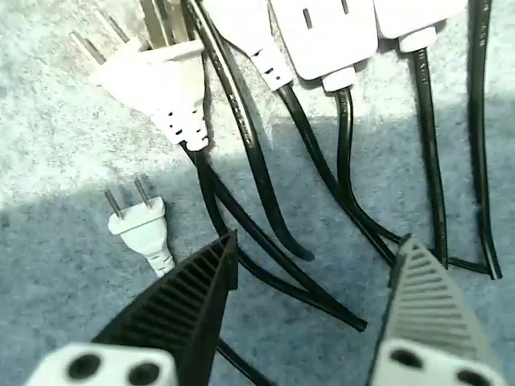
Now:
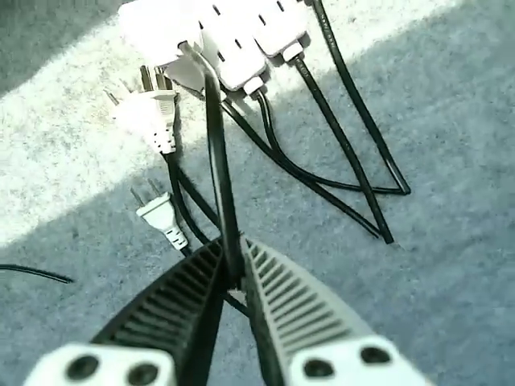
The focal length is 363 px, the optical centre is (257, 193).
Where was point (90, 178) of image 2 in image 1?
[37, 150]
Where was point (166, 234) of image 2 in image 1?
[150, 259]
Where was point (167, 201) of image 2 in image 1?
[160, 218]
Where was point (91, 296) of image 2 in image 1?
[21, 304]
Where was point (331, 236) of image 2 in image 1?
[371, 298]
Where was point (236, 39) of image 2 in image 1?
[343, 0]
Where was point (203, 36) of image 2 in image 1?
out of view
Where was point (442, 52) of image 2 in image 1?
out of view
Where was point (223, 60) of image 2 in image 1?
[309, 26]
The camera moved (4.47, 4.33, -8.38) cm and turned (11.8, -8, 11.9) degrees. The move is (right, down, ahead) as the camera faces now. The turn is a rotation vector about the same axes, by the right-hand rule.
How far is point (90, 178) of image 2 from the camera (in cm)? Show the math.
Match in image 1: (37, 150)
Lens distortion: small
With the camera's turn undone = (37, 150) rotated by (-11.8, 8, -11.9) degrees = (103, 263)
Parallax in y = 263 - 178 = 85 px
Pixels from centre = 263 - 193 = 70 px
Depth = (focal length * move down - pixels from centre * move ahead) / parallax = (363 * 4.33 - 70 * (-8.38)) / 85 = (1571.79 - (-586.6)) / 85 = 2158.39 / 85 = 25.4 cm
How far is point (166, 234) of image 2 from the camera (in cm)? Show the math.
Match in image 1: (150, 259)
Lens distortion: small
With the camera's turn undone = (150, 259) rotated by (-11.8, 8, -11.9) degrees = (222, 354)
Parallax in y = 354 - 234 = 120 px
Pixels from centre = 354 - 193 = 161 px
Depth = (focal length * move down - pixels from centre * move ahead) / parallax = (363 * 4.33 - 161 * (-8.38)) / 120 = (1571.79 - (-1349.18)) / 120 = 2920.97 / 120 = 24.3 cm
